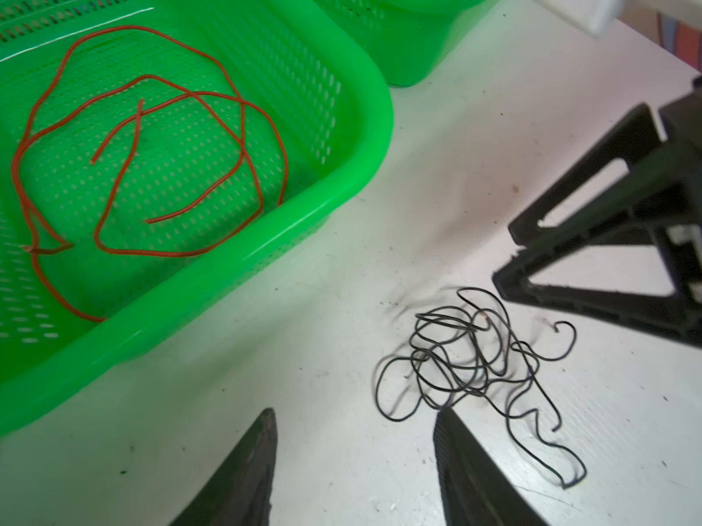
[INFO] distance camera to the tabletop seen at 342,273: 9.0 inches
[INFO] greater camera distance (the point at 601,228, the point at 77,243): the point at 77,243
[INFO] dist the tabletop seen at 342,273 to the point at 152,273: 5.5 inches
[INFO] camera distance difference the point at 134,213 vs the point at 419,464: 1.8 inches
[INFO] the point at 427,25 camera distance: 9.0 inches
